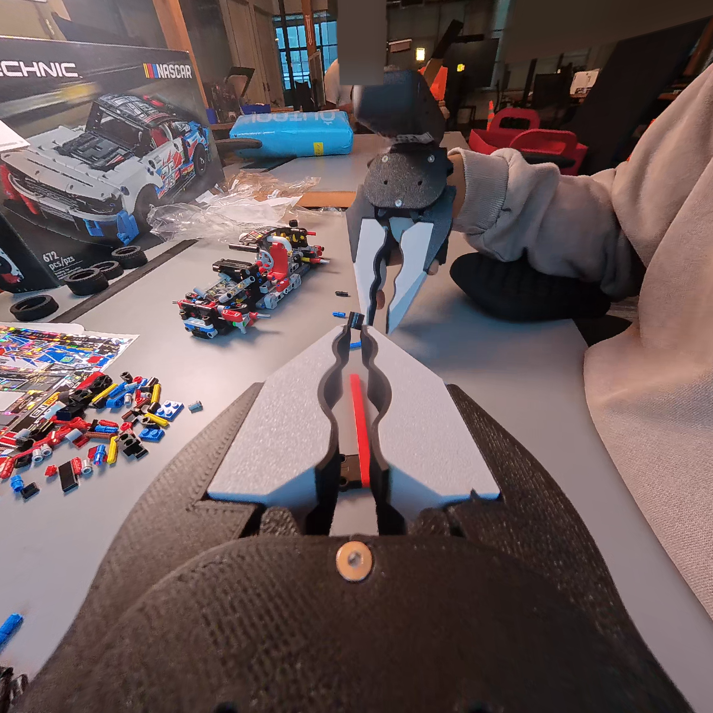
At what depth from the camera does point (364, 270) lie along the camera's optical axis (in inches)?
10.88

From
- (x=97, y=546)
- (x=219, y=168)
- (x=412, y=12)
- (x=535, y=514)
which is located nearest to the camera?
(x=535, y=514)

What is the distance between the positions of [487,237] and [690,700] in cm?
35.1

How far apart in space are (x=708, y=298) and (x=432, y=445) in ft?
0.742

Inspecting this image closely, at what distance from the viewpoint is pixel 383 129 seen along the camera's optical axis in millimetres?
210

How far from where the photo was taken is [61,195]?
0.415 meters

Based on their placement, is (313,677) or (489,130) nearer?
(313,677)

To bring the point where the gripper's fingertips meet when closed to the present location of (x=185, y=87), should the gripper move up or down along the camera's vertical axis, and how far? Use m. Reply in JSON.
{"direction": "up", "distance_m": 0.460}

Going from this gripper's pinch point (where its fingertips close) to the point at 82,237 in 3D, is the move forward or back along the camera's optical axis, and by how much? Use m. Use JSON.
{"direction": "forward", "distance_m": 0.295}

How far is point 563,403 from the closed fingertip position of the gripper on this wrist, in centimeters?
19.8

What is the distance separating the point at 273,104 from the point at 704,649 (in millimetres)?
6640

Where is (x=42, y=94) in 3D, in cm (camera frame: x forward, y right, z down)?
(37.6, -39.5, -33.0)

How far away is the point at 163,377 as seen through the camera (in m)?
0.286

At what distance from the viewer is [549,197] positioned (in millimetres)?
308

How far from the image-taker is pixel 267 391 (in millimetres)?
93

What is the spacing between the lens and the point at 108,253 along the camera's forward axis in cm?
48.5

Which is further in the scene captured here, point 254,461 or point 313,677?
point 254,461

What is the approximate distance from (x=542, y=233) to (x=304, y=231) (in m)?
0.297

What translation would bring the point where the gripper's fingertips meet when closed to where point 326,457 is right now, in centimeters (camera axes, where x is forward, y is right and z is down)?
(-8.0, -0.7, 3.9)

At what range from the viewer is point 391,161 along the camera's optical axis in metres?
0.261

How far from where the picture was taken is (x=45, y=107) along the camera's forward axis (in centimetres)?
38.1

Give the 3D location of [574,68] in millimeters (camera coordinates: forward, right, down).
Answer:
(3721, 2709, -3577)

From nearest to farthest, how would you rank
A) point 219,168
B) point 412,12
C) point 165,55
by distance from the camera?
1. point 165,55
2. point 219,168
3. point 412,12

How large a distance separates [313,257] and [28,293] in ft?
1.347

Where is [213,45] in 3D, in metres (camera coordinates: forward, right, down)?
(4.162, -1.987, -4.322)

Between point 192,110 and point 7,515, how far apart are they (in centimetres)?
66.3

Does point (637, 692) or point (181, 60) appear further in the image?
point (181, 60)
